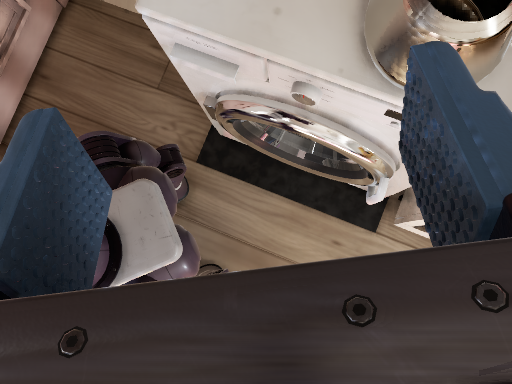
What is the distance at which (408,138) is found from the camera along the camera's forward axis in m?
0.125

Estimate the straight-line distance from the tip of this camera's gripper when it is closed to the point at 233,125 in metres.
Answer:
0.934

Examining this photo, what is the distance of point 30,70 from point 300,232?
112.4cm

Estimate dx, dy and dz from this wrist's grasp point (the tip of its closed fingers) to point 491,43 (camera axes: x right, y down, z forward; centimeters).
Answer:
(27.5, -15.1, 37.1)

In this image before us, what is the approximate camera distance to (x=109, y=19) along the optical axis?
1601 mm

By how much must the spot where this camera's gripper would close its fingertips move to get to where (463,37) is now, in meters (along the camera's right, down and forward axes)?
(0.236, -0.153, 0.358)

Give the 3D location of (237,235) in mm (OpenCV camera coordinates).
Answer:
(-63, 147, 1478)

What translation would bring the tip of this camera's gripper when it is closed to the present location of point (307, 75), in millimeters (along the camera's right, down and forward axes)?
(83, -159, 536)

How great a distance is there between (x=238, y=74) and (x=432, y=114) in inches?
28.62

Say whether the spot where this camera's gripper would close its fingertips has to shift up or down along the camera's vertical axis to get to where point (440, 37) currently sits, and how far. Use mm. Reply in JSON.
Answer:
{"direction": "up", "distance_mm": 156}

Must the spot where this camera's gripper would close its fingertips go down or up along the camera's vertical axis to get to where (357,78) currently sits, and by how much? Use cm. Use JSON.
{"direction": "up", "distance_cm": 14.5}

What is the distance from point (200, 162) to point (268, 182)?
0.245 metres

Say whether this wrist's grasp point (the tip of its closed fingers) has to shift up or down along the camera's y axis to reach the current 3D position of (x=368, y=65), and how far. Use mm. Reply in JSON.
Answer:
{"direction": "up", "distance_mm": 165}

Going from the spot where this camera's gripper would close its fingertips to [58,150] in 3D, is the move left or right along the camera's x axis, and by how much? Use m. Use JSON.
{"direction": "left", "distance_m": 0.049}

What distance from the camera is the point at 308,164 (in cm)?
119.7

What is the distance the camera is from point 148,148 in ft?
3.600

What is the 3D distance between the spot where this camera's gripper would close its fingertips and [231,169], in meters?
1.372

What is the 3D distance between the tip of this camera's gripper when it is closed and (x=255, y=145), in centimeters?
105.4

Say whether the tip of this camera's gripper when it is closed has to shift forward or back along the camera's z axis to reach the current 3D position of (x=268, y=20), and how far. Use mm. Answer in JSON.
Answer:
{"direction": "forward", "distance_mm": 523}

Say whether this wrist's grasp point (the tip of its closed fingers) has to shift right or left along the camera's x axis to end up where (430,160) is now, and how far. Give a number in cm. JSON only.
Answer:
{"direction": "right", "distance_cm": 4.8}
